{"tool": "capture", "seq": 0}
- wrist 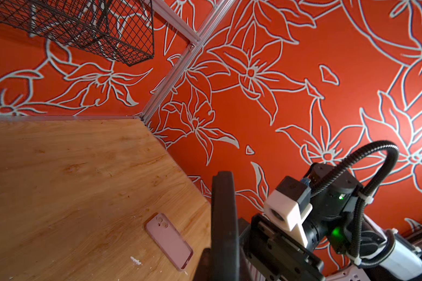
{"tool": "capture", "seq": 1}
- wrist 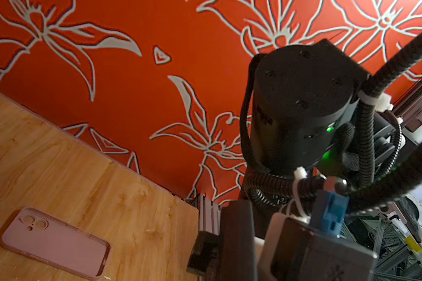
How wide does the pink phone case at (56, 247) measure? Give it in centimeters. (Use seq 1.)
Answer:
7.2
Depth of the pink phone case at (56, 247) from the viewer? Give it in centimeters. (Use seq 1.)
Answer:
43.1
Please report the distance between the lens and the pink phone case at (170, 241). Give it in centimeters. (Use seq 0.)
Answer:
50.6
